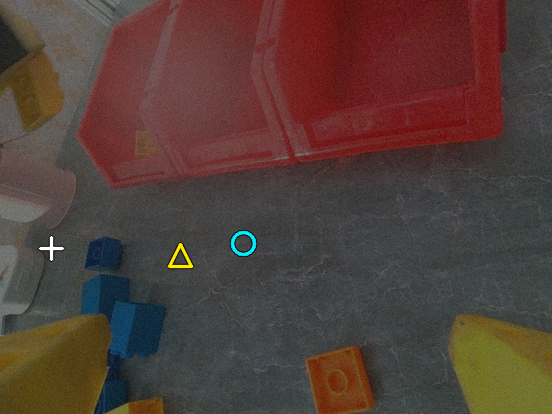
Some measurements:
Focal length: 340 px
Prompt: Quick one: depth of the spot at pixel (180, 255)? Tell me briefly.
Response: I'd estimate 31.5 centimetres.

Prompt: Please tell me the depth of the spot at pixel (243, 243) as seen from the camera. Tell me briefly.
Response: Looks like 27.6 centimetres.

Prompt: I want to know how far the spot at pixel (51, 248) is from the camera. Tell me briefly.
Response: I'd say 47.5 centimetres.

